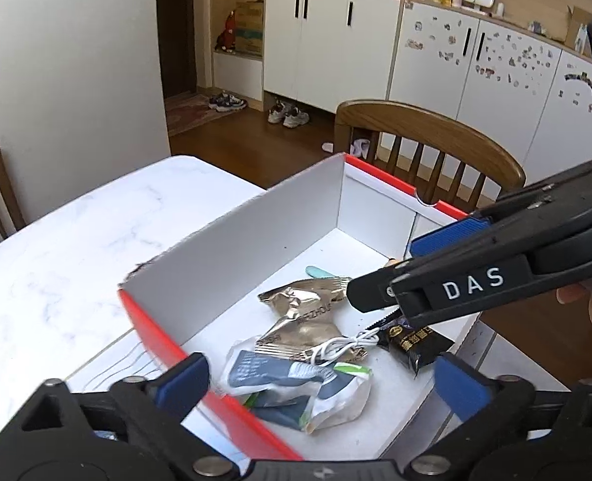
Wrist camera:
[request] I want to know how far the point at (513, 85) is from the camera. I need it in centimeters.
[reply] about 133.8 centimeters
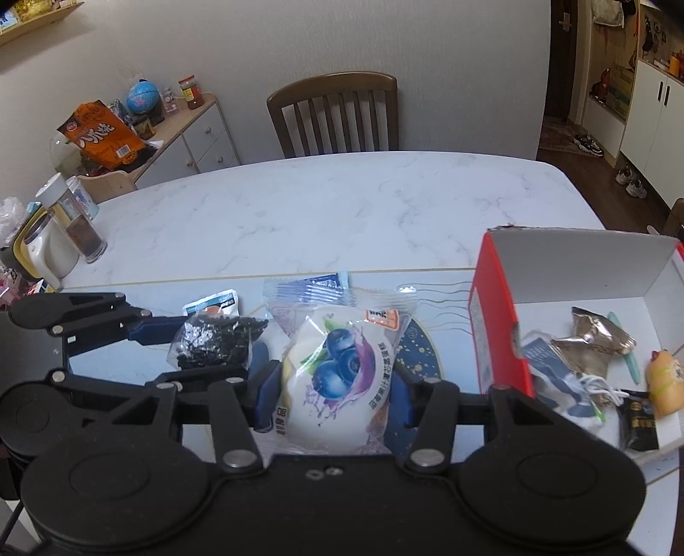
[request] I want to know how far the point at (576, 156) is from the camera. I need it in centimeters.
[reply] about 172.6 centimeters
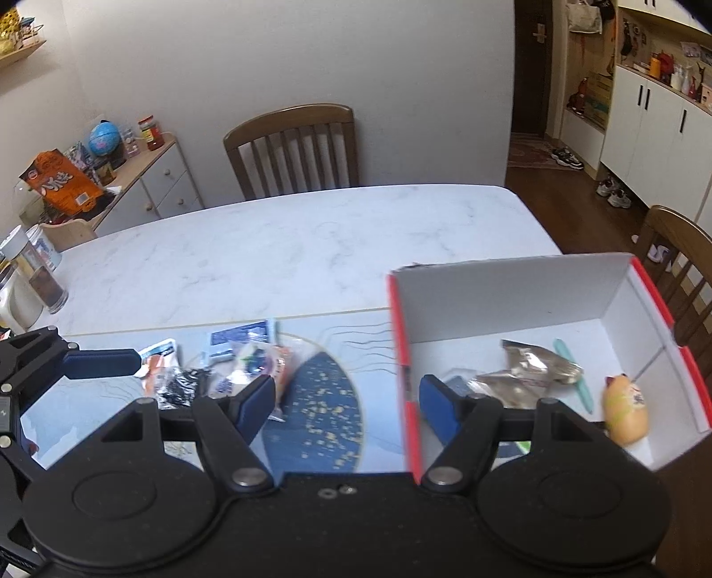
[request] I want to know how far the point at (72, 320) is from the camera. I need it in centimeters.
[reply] about 45.8 centimeters
